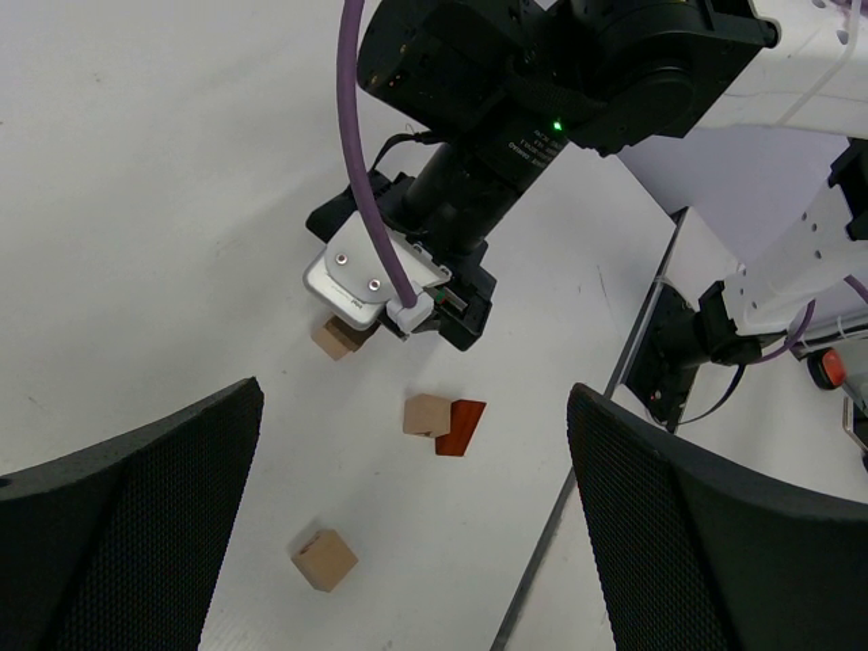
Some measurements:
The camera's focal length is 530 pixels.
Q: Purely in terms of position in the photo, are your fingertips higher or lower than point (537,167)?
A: lower
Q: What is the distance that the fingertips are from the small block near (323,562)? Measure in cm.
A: approximately 27.2 centimeters
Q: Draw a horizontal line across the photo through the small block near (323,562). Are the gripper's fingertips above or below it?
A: above
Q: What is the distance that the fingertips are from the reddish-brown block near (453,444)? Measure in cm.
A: approximately 33.5 centimeters
